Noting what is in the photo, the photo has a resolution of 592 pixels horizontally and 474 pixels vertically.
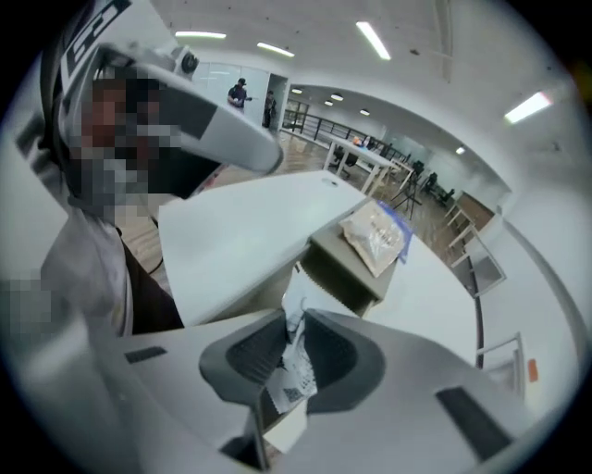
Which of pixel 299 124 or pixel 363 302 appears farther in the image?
pixel 299 124

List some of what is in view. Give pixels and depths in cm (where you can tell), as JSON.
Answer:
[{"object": "tray", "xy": [342, 264], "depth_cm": 15.4}, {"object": "small white packet", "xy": [294, 371]}]

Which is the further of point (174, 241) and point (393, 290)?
point (393, 290)

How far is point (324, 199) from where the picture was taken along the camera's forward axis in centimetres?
38.1

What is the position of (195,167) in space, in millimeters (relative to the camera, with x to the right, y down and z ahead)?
(-75, -54, 82)

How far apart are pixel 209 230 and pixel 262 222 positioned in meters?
0.098

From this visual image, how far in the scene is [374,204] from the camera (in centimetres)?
20.6

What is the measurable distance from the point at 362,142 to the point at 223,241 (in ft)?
7.987

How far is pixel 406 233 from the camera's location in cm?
20.8

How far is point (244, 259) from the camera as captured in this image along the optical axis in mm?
205

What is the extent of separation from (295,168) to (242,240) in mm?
2656

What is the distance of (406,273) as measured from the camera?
0.885 ft

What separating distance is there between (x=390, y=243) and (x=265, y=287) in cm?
17.6

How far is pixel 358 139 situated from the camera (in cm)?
175.5

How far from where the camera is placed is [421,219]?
2551mm

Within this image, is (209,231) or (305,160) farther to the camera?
(305,160)

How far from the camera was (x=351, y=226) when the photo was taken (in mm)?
174

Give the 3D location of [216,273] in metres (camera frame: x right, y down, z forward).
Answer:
(-0.113, 0.046, 0.178)
